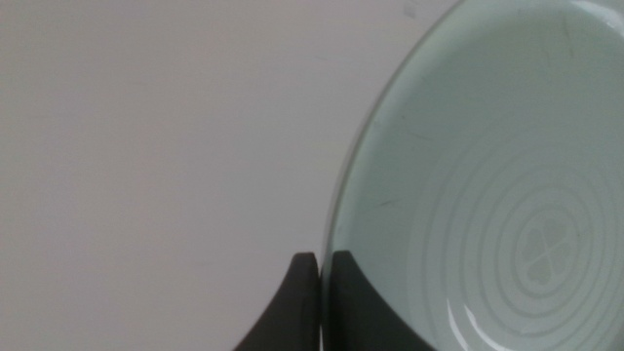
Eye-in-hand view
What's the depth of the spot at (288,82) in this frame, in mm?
284
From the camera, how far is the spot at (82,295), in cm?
24.4
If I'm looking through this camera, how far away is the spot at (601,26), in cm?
14.1
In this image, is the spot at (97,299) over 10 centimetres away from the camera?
yes
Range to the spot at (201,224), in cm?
26.4
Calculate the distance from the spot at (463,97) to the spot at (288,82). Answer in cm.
17.0
